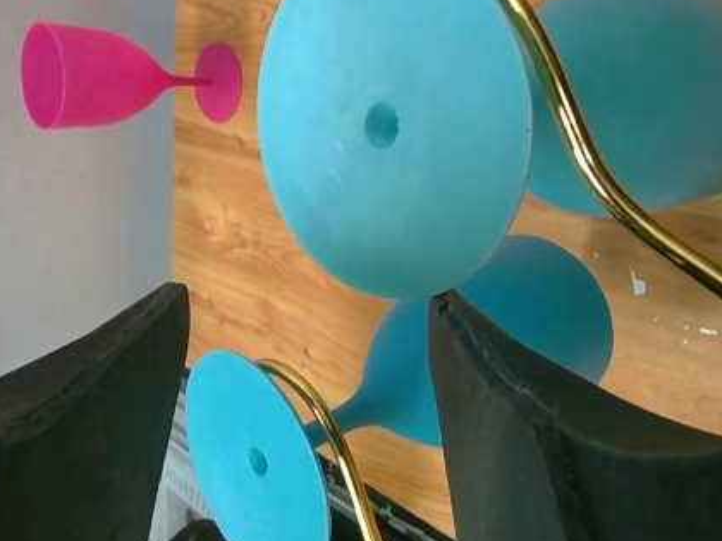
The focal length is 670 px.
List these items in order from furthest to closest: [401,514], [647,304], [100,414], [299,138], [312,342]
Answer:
[312,342]
[401,514]
[647,304]
[299,138]
[100,414]

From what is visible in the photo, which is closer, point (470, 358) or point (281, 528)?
point (470, 358)

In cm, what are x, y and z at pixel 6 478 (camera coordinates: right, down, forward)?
(-3.6, 2.1, 6.7)

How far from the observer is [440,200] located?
13.2 centimetres

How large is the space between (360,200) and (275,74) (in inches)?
1.48

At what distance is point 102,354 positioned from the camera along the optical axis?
0.101m

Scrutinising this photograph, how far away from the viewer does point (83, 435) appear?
0.087m

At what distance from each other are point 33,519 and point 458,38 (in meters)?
0.100

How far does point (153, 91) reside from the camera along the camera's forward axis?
0.549 meters

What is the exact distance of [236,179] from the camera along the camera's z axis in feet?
2.032

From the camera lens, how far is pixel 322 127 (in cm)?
14.9

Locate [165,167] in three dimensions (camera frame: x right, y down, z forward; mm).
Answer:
(-223, -118, 748)

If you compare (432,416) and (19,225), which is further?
(19,225)

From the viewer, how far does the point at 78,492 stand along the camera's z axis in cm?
8.6

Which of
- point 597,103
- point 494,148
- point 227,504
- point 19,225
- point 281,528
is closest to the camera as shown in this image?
point 494,148

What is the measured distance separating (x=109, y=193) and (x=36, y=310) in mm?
142

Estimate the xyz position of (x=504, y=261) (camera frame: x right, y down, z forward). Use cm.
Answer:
(6.1, -0.4, 28.9)

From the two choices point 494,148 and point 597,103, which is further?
point 597,103

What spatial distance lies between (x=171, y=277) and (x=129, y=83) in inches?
12.63

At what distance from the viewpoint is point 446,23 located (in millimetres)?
122

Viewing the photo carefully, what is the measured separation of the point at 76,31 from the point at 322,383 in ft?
1.145

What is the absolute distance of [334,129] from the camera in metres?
0.147

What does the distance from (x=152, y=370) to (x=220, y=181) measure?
53.7 centimetres
